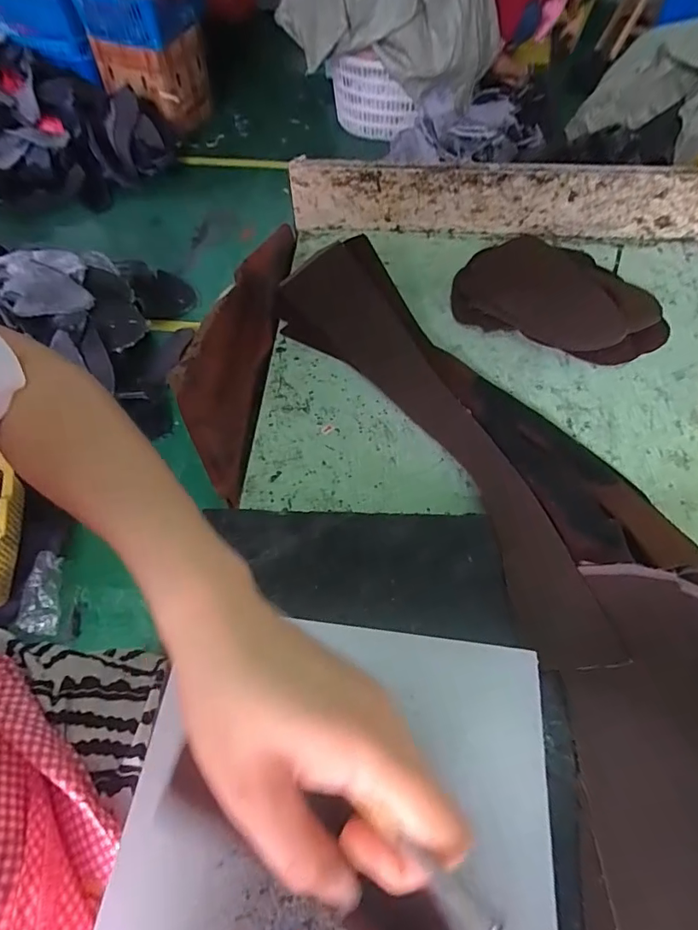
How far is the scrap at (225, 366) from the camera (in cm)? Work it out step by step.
Edges: (288, 224), (227, 504)
True span ≈ 28.3 cm
Apparent span = √((288 - 227)² + (504 - 224)²) = 287 px
Focal length ≈ 480 px
Depth = focal length · true span / apparent span = 480 · 28.3 / 287 = 47.3 cm
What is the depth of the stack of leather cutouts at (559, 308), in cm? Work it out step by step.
Edges: (458, 271), (669, 335)
True span ≈ 22.0 cm
Apparent span = √((669 - 458)² + (335 - 271)²) = 220 px
Depth = focal length · true span / apparent span = 480 · 22.0 / 220 = 48.0 cm
